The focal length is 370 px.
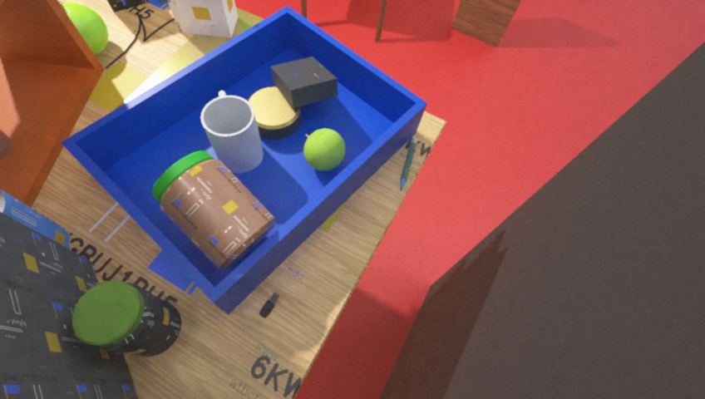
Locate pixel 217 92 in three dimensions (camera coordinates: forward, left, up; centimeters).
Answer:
(61.3, 22.5, 17.8)

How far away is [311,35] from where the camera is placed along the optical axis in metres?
0.616

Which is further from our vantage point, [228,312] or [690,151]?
[228,312]

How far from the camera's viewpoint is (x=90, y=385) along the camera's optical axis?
0.340 metres

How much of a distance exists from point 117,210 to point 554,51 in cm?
216.4

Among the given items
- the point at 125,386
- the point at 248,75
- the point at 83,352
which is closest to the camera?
the point at 83,352

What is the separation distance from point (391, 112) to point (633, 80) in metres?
1.966

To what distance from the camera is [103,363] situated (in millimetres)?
381

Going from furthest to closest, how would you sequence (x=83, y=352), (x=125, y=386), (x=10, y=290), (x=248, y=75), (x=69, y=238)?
1. (x=248, y=75)
2. (x=69, y=238)
3. (x=125, y=386)
4. (x=83, y=352)
5. (x=10, y=290)

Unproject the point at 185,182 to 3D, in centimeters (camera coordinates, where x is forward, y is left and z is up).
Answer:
(40.4, 18.3, 1.9)

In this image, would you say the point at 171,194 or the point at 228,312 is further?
the point at 228,312

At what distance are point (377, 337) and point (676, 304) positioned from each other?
1.070 meters

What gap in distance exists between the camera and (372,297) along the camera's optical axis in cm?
129.3

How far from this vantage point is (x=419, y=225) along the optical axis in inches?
56.40

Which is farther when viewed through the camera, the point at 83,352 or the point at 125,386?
the point at 125,386

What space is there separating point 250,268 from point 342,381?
902 millimetres

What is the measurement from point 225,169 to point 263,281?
0.512 ft

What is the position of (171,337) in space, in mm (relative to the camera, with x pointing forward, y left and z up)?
(427, 210, -160)

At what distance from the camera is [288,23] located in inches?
25.13

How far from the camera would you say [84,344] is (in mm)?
365

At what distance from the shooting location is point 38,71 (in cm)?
59.2

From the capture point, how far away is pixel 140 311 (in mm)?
351

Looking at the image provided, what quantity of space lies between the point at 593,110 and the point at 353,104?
1.664 metres
